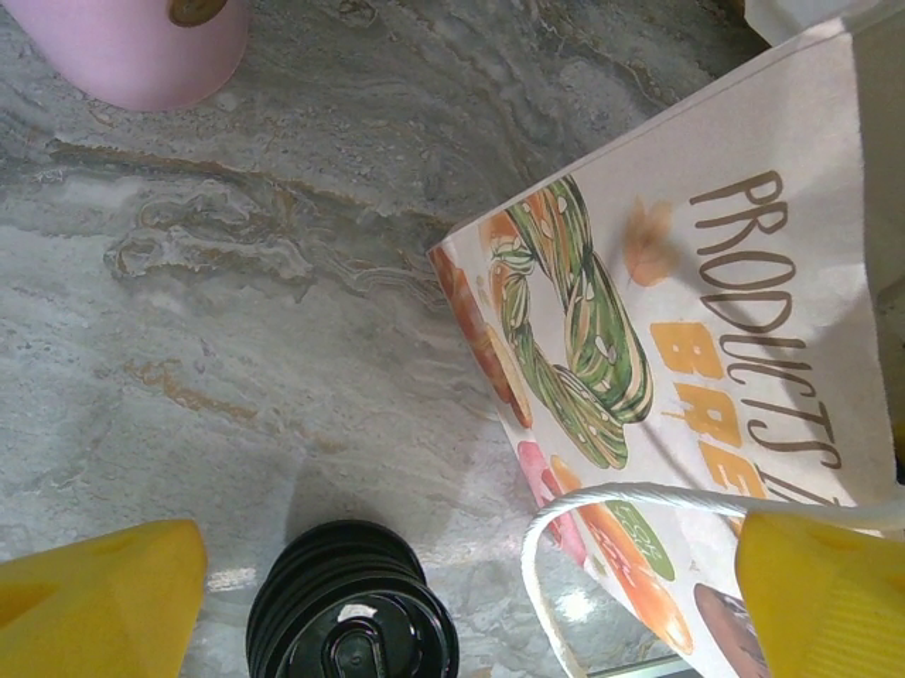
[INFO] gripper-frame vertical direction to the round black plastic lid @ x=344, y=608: down
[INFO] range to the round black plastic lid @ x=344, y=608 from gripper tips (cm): 18.8
